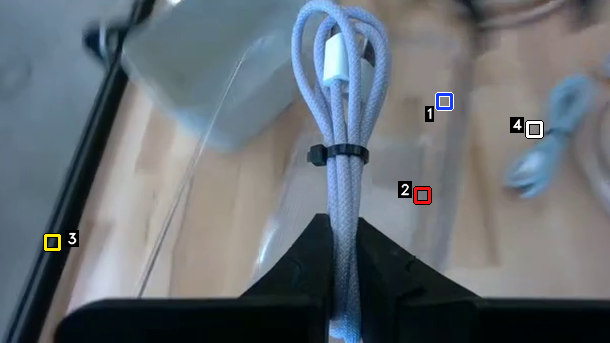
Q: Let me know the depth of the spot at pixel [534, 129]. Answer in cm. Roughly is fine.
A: 26
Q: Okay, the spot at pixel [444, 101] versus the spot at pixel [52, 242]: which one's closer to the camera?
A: spot at pixel [444, 101]
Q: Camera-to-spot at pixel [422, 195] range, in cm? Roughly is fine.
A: 26
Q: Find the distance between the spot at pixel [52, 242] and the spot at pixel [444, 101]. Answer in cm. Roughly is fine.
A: 41
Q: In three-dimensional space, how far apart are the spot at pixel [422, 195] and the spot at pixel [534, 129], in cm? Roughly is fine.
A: 10
